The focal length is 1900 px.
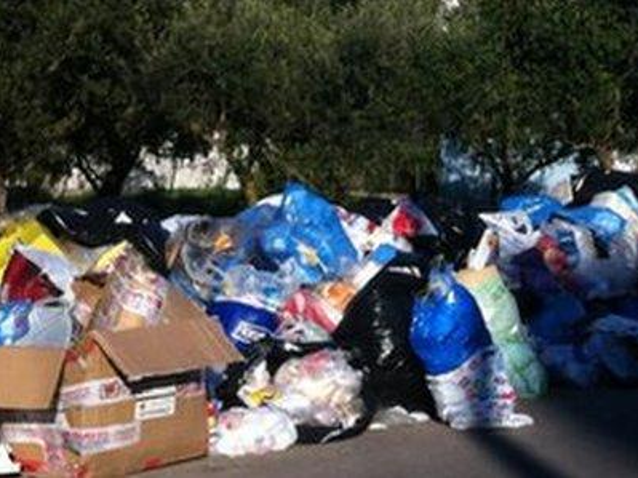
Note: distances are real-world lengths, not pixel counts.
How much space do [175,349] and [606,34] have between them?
13.9m

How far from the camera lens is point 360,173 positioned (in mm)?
20263

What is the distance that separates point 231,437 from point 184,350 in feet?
2.03

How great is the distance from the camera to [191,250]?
12252 mm

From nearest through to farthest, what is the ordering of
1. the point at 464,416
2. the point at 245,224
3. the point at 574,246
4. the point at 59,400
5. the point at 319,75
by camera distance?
the point at 59,400 < the point at 464,416 < the point at 245,224 < the point at 574,246 < the point at 319,75

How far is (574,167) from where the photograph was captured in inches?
1129

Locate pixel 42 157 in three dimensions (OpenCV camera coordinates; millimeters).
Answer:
(-2641, -781, 18455)

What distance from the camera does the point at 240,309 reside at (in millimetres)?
11370

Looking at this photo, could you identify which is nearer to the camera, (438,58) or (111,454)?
(111,454)

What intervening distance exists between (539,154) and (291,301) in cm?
1373

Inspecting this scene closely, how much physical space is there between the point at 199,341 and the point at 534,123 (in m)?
14.1

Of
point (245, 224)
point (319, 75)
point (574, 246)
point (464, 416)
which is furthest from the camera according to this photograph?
point (319, 75)

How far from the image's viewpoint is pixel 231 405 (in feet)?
34.2

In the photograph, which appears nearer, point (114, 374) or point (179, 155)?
point (114, 374)

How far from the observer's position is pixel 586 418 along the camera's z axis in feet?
36.5

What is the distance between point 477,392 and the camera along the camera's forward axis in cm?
1092

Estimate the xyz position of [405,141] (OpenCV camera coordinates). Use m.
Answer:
(0.94, -1.07, 20.79)

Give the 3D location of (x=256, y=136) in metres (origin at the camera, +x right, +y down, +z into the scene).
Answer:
(-0.66, -1.09, 20.41)

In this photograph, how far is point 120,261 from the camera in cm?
1034

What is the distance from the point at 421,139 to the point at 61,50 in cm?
516

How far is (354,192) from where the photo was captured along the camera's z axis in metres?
20.7

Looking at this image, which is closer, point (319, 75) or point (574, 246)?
point (574, 246)

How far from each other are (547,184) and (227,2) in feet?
42.4
